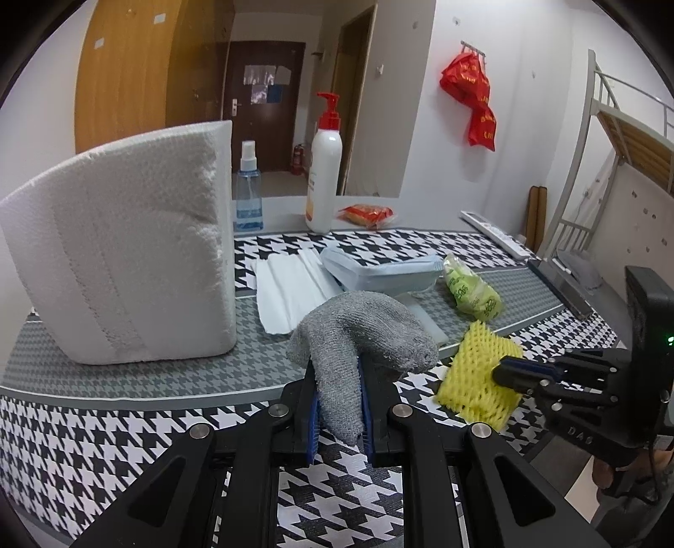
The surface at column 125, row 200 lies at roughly 0.092 metres from the camera.
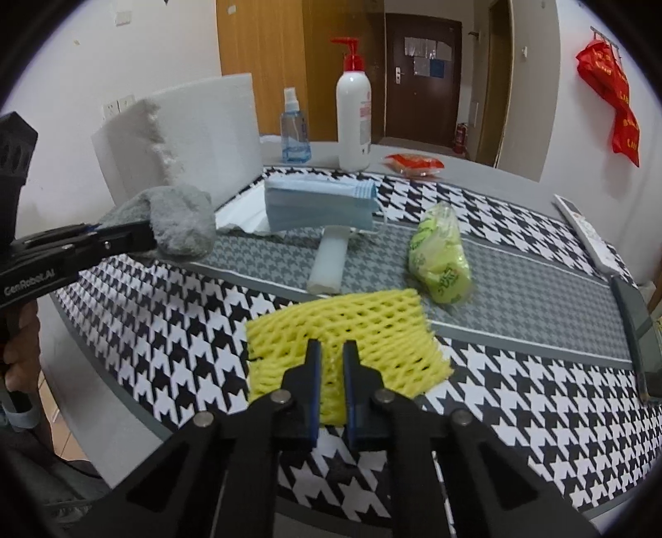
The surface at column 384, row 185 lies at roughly 0.301 metres from the camera.
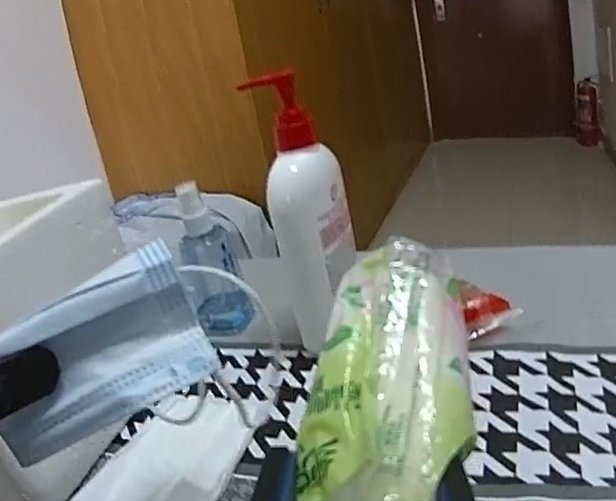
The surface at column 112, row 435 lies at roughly 0.352 metres from the camera.
